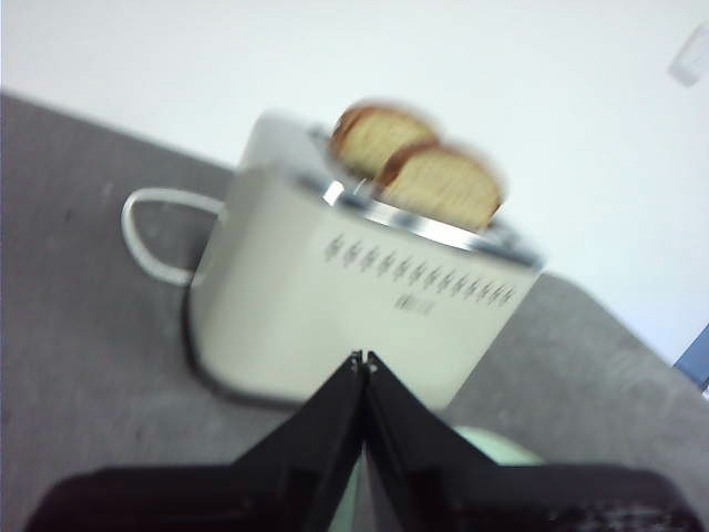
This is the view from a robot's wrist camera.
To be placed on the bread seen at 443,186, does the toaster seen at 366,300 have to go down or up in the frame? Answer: up
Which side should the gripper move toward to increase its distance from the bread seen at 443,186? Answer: left
